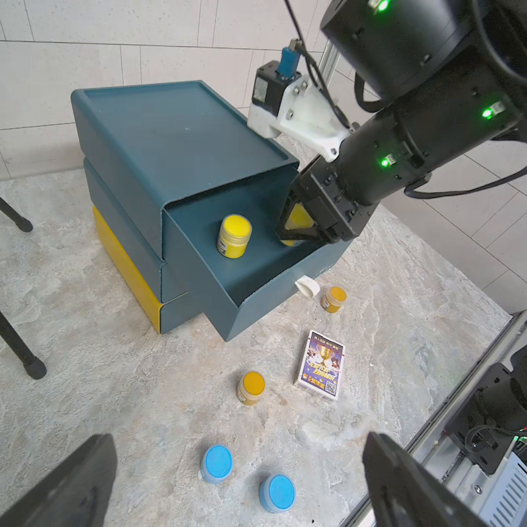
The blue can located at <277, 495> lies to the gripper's right.
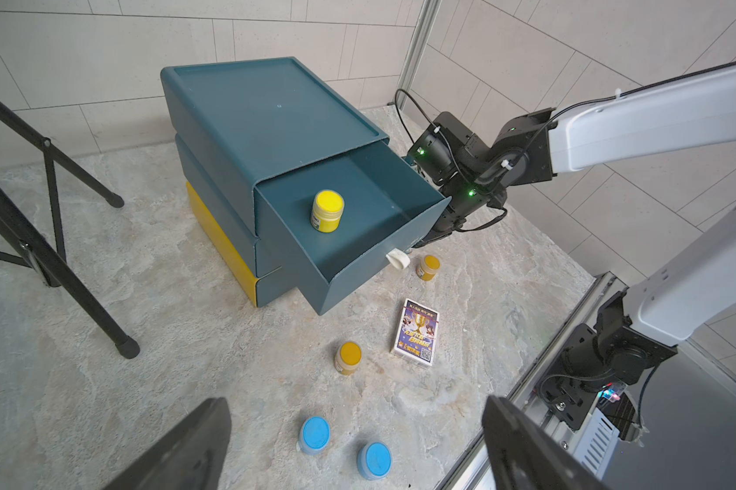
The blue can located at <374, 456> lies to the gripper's right.
